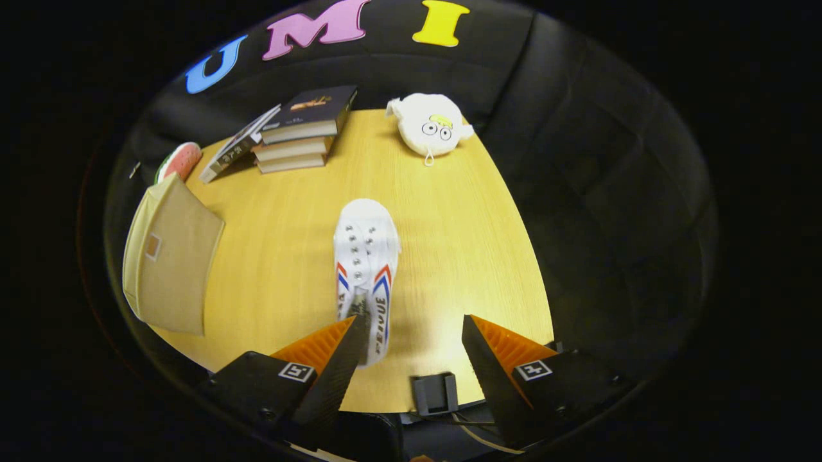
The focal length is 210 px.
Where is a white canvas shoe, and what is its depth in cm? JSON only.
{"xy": [366, 256], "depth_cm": 25.3}
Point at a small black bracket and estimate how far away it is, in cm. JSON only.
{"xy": [435, 393], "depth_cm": 19.7}
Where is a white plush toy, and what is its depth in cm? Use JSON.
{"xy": [431, 126], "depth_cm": 35.8}
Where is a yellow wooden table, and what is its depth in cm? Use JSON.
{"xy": [462, 256], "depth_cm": 31.7}
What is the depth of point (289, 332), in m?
0.238
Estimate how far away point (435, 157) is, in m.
0.429
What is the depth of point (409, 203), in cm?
36.2
